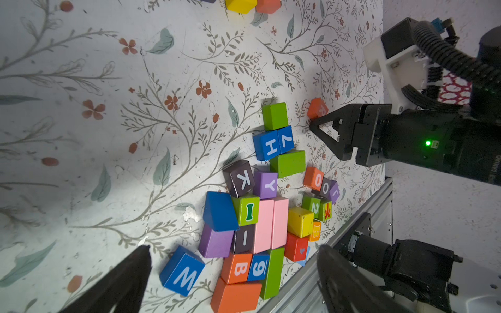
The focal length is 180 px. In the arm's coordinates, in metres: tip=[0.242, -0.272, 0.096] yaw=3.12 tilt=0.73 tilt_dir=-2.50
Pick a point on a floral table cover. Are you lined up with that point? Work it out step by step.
Floral table cover: at (138, 85)
Spot straight below the gripper: (185, 204)
Gap right in the image ~ -0.038 m
Gap up in the image ~ 0.104 m
Image right, in the arm's axes = (cos(yaw), sin(yaw)) = (cos(3.12), sin(3.12)) = (-1.000, 0.022)
Image up, in the arm's axes = (-sin(yaw), cos(yaw)) = (-0.022, -1.000)
Move = gap right * image right + gap up * image up = -0.038 * (-1.000, 0.022) + 0.104 * (-0.022, -1.000) = (0.036, -0.105) m
Target = tip + move = (0.242, -0.272) + (0.036, -0.105) = (0.278, -0.377) m
Length of the move = sqrt(0.036**2 + (-0.105)**2) = 0.111 m
Lined up (within 0.02 m)? 0.111 >= 0.02, so no
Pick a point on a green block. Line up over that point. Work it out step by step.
Green block: at (287, 164)
Spot straight below the gripper: (185, 204)
Gap right in the image ~ 0.137 m
Gap up in the image ~ 0.032 m
Image right, in the arm's axes = (cos(yaw), sin(yaw)) = (cos(3.12), sin(3.12)) = (-1.000, 0.022)
Image up, in the arm's axes = (-sin(yaw), cos(yaw)) = (-0.022, -1.000)
Move = gap right * image right + gap up * image up = 0.137 * (-1.000, 0.022) + 0.032 * (-0.022, -1.000) = (-0.138, -0.029) m
Target = tip + move = (0.242, -0.272) + (-0.138, -0.029) = (0.104, -0.301) m
Length of the move = sqrt((-0.138)**2 + (-0.029)**2) = 0.141 m
Lined up to begin with (within 0.02 m)? 0.141 >= 0.02, so no
